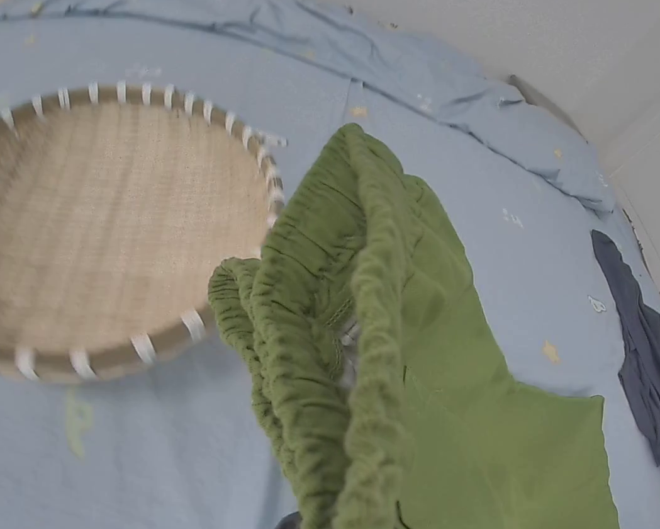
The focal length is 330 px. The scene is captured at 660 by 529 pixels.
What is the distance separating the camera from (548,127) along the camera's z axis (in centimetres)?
74.8

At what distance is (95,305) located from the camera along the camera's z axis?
0.215 meters

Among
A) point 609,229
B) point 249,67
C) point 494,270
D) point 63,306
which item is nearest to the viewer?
point 63,306

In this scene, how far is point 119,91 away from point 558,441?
0.554 meters

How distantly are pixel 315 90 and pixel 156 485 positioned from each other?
1.827 feet

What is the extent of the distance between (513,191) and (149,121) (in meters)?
0.591

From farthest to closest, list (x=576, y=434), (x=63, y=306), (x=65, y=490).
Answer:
1. (x=576, y=434)
2. (x=63, y=306)
3. (x=65, y=490)

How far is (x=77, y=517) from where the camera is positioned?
0.437 feet

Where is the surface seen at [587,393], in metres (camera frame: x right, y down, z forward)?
(0.363, 0.161, 0.356)

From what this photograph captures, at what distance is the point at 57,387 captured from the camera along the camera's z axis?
0.176 m

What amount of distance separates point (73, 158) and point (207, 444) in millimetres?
289

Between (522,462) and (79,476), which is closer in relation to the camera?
(79,476)

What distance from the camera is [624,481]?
0.294m

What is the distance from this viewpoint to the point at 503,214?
1.675 feet

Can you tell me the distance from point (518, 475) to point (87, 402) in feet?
1.182

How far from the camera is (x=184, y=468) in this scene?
17.6 centimetres

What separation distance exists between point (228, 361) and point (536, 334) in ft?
1.240

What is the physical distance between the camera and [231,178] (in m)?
0.304

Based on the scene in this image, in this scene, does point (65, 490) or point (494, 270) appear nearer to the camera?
point (65, 490)

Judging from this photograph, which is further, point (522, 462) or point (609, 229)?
point (609, 229)

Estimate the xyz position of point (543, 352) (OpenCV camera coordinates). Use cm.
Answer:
(27.6, 10.1, 36.2)

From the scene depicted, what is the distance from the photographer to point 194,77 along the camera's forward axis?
43.9 cm

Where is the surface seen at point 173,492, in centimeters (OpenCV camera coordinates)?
(-10.4, 14.2, 16.4)
